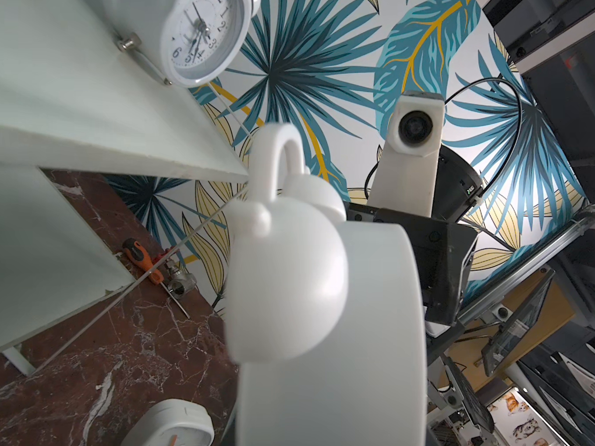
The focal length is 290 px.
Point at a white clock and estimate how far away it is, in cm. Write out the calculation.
Location: (179, 19)
Endpoints: (117, 32), (246, 32)
Apparent size = 246 - 117 = 129 px
Real size: about 8.6 cm
Distance from the camera = focal length * real size / apparent size = 290 * 8.6 / 129 = 19.3 cm
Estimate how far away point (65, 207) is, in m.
0.308
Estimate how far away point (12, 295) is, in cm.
21.4
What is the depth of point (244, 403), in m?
0.065
